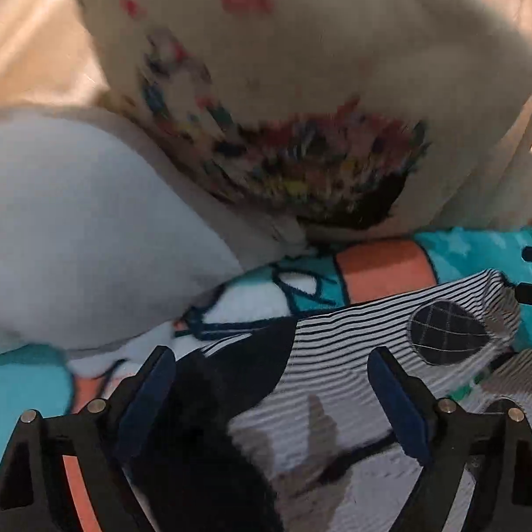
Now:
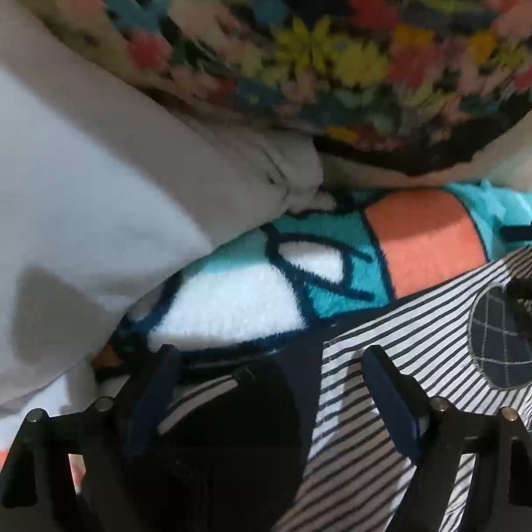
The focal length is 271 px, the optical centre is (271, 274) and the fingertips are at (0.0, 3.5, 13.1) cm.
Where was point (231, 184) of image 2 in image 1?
[249, 234]
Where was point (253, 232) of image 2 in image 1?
[266, 267]
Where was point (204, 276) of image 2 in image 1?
[237, 287]
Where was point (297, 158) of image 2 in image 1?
[289, 226]
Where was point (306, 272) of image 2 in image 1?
[293, 288]
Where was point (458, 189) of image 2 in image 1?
[422, 236]
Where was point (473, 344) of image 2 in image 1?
[411, 335]
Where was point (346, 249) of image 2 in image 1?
[319, 277]
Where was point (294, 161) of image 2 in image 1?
[286, 227]
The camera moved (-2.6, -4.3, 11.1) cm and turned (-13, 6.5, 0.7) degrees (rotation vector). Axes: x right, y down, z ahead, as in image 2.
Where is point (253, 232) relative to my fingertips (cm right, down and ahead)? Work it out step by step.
Same point in image 1: (266, 267)
Lens distortion: small
Without the rotation = (266, 267) rotated by (13, -6.5, -0.7) degrees = (234, 204)
Shift in y = 204 − 232 = -28 px
Pixels from centre = 204 − 274 = -70 px
Depth = (focal length × move down − pixels from centre × move ahead) / shift = (271 × (-4.3) − (-70) × 11.1) / (-28) = (-1165.3 − (-777)) / (-28) = -388.3 / (-28) = 13.9 cm
Right of the camera = (x − centre x) × depth / focal length = (253 − 271) × 13.9 / 271 = -0.9 cm
Down from the camera = (y − centre y) × depth / focal length = (232 − 274) × 13.9 / 271 = -2.2 cm
From the fingertips = (right, down, depth) − fingertips = (-0.9, -2.2, 13.9) − (0.0, 3.5, 13.1) = (-0.9, -5.7, 0.8) cm
Would the fingertips close on that exact spot? no
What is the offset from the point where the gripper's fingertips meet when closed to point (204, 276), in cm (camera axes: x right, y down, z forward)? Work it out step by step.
Same point in image 1: (237, 287)
Lens distortion: small
Without the rotation = (237, 287) rotated by (13, -6.5, -0.7) degrees = (204, 225)
Shift in y = 225 − 276 = -51 px
Pixels from centre = 225 − 274 = -49 px
Depth = (focal length × move down − pixels from centre × move ahead) / shift = (271 × (-4.3) − (-49) × 11.1) / (-51) = (-1165.3 − (-543.9)) / (-51) = -621.4 / (-51) = 12.2 cm
Right of the camera = (x − centre x) × depth / focal length = (204 − 271) × 12.2 / 271 = -3.0 cm
Down from the camera = (y − centre y) × depth / focal length = (276 − 274) × 12.2 / 271 = 0.1 cm
From the fingertips = (right, down, depth) − fingertips = (-3.0, 0.1, 12.2) − (0.0, 3.5, 13.1) = (-3.0, -3.4, -0.9) cm
Would the fingertips close on that exact spot? no
